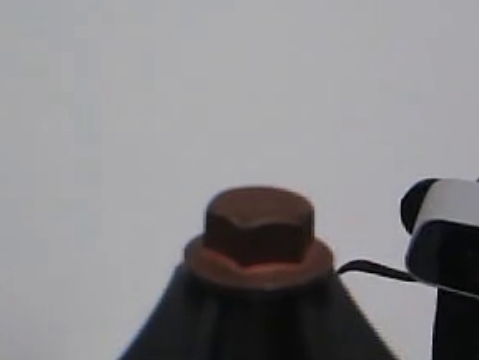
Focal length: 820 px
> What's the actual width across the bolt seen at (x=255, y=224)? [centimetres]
1.4 cm or so.
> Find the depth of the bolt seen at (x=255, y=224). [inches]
Close to 4.1 in.
